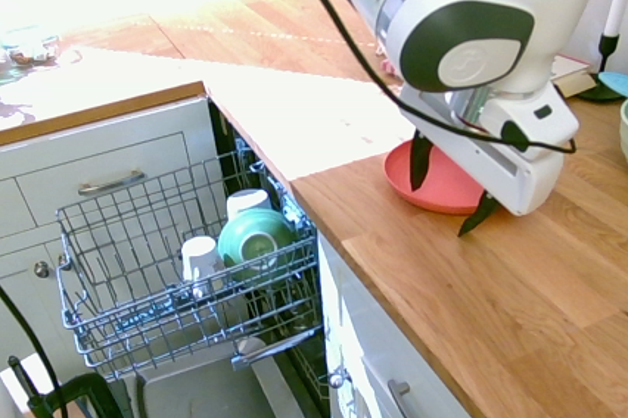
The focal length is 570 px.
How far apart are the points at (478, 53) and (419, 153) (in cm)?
24.4
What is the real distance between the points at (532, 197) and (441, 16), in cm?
22.1
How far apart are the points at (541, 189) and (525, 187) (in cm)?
1.6
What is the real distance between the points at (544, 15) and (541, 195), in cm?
18.1
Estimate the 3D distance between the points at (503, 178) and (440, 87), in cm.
16.1
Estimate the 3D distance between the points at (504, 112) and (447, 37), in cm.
12.6
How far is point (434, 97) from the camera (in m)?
0.62
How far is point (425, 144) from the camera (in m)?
0.67
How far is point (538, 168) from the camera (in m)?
0.54
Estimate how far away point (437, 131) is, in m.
0.63
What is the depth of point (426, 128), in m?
0.65
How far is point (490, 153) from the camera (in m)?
0.58
